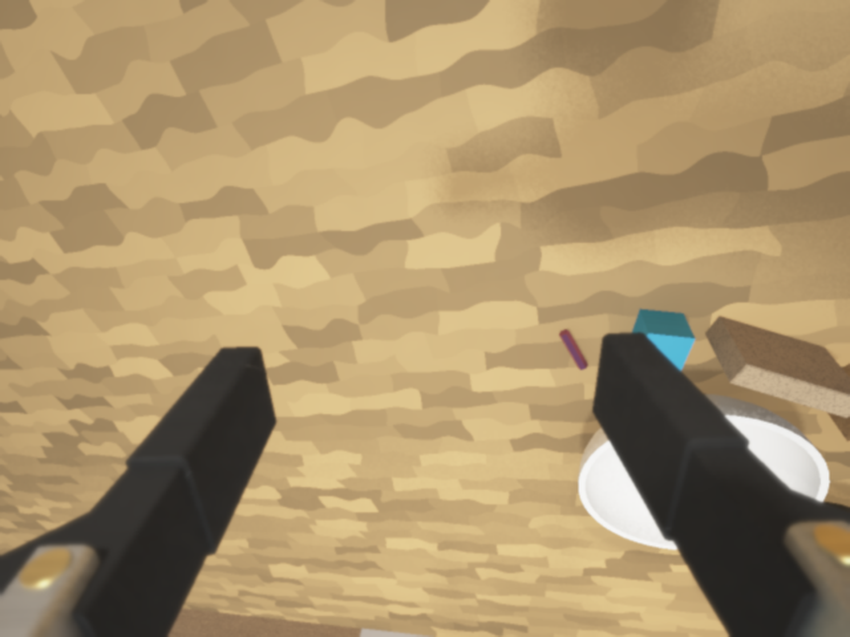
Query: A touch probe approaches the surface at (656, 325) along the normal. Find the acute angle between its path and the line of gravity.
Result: 90°.
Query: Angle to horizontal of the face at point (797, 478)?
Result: 68°.
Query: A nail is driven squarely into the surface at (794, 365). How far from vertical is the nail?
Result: 90°.
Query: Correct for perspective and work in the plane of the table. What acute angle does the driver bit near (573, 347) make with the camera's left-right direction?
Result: 57°.
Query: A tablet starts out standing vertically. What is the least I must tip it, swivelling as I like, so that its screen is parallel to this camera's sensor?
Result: 53°.
